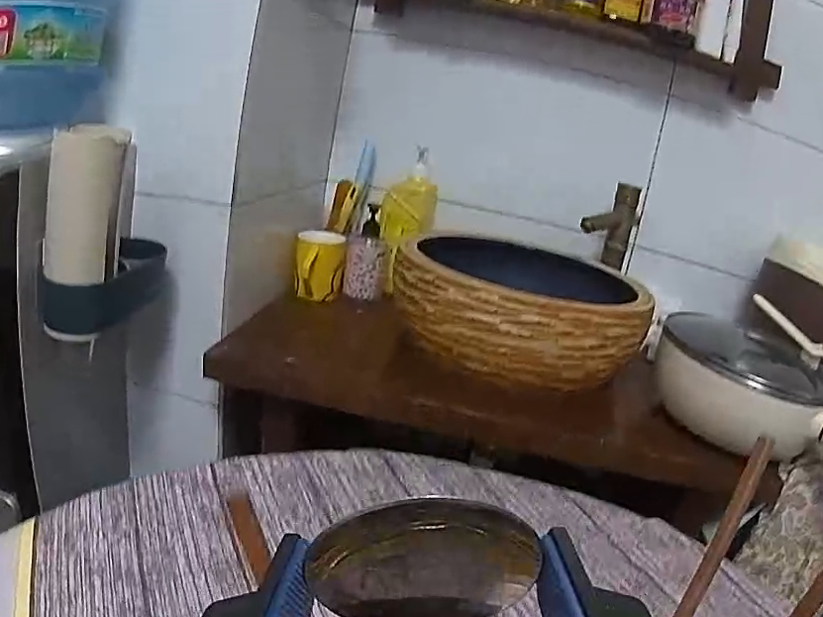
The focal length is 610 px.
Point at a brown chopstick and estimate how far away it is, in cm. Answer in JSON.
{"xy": [244, 521], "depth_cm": 15.5}
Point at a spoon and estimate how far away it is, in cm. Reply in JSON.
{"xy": [431, 565], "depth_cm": 10.8}
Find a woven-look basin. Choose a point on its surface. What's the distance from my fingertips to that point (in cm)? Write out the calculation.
Where the fingertips would meet: at (423, 547), depth ≈ 13.1 cm
Woven-look basin: at (519, 316), depth ≈ 70.6 cm
Ahead = object depth − fingertip depth = 70.6 − 13.1 = 57.5 cm
Right of the fingertips ≈ 11.2 cm
Down from the fingertips ≈ -12.1 cm
Straight-line distance = √(ahead² + right² + down²) = √(57.5² + 11.2² + (-12.1)²) = 59.8 cm
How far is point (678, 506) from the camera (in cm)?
76.4
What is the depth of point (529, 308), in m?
0.701
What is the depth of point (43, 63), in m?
0.514
